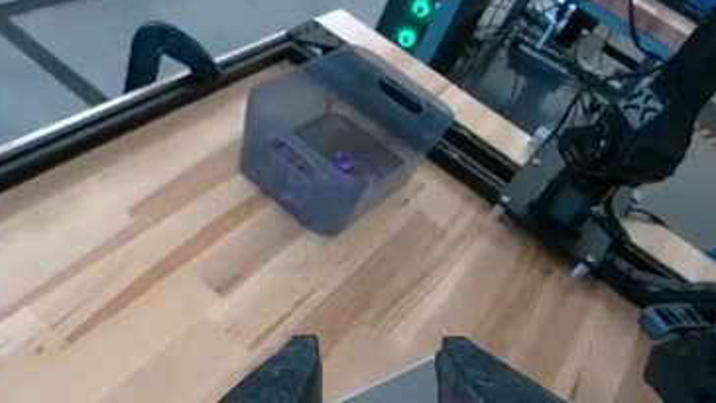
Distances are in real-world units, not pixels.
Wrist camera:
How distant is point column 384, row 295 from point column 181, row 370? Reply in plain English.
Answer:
The estimated distance from point column 384, row 295 to point column 181, row 370 is 19.7 cm.
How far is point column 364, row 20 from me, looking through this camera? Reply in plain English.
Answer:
Point column 364, row 20 has a depth from the camera of 293.3 cm.
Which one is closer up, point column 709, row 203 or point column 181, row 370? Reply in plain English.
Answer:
Weighing point column 709, row 203 against point column 181, row 370 for camera distance, the nearer is point column 181, row 370.
